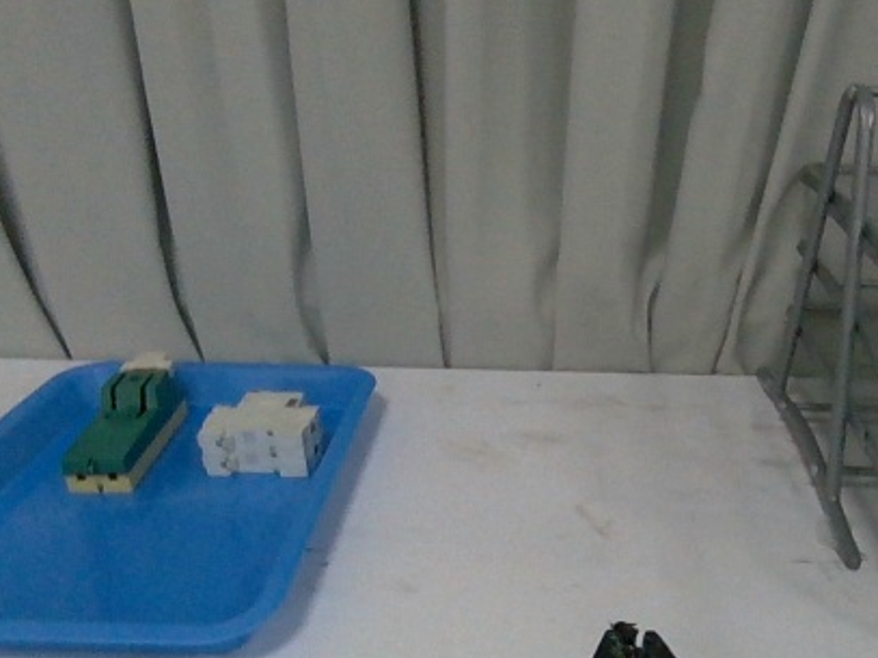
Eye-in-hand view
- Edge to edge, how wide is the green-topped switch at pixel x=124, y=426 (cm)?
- ~5.6 centimeters
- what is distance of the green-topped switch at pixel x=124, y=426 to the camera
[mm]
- ~617 millimeters
